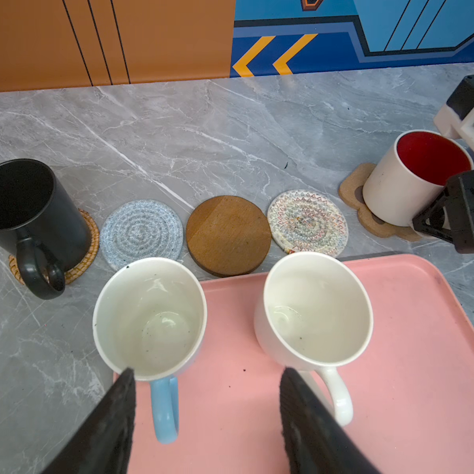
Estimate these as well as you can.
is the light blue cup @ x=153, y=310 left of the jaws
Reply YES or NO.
YES
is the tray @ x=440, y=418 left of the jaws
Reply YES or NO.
NO
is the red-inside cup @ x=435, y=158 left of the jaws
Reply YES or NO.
NO
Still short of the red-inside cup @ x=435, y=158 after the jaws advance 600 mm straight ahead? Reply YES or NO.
NO
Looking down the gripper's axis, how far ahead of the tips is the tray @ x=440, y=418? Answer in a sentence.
Looking down the gripper's axis, the fingertips are behind the tray @ x=440, y=418 by 88 mm.
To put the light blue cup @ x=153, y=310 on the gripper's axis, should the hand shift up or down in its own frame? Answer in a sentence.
To aim directly at the light blue cup @ x=153, y=310, the end effector must shift, in its own frame, down.
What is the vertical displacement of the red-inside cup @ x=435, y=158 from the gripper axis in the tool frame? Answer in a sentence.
The gripper's vertical error to the red-inside cup @ x=435, y=158, expressed in its own frame, is 15 mm up.
